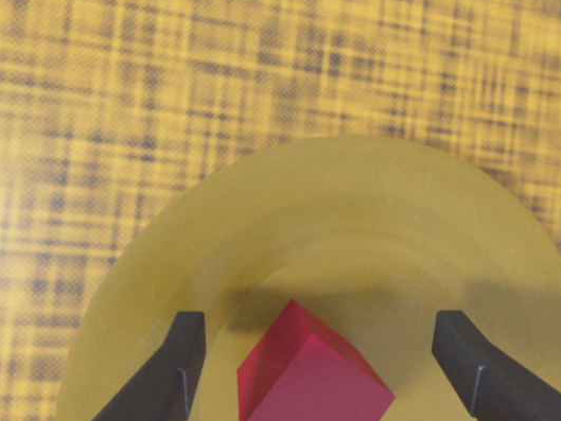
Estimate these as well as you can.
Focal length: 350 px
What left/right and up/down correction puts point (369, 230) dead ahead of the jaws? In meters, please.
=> right: 0.023, up: 0.025
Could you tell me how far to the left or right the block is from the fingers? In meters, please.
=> left: 0.006
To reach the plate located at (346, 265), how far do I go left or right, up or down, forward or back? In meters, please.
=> right: 0.014, up: 0.011, forward: 0.027
